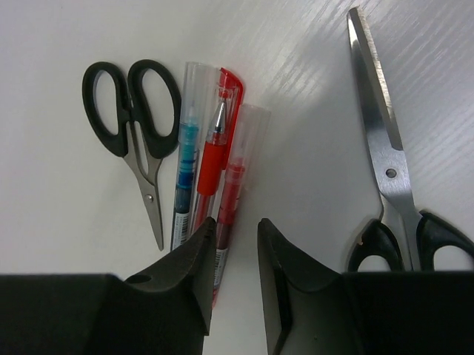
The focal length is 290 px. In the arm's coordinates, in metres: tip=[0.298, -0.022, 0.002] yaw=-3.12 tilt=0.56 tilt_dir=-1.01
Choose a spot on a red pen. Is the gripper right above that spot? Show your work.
Red pen: at (219, 136)
Spot straight below the gripper: (245, 211)
Error right in the picture ≈ -0.012 m
Error up in the picture ≈ 0.042 m
Picture right, in the arm's axes = (cos(yaw), sin(yaw)) = (cos(-3.12), sin(-3.12)) = (-1.000, -0.022)
Picture up, in the arm's axes = (-sin(yaw), cos(yaw)) = (0.022, -1.000)
Move = error right × picture right + error up × picture up = -0.012 × (-1.000, -0.022) + 0.042 × (0.022, -1.000) = (0.013, -0.042) m
New position = tip + move = (0.298, -0.022) + (0.013, -0.042) = (0.311, -0.064) m
Length of the move = √(0.013² + (-0.042)²) = 0.044 m
Lined up (within 0.02 m)? 0.044 ≥ 0.02, so no
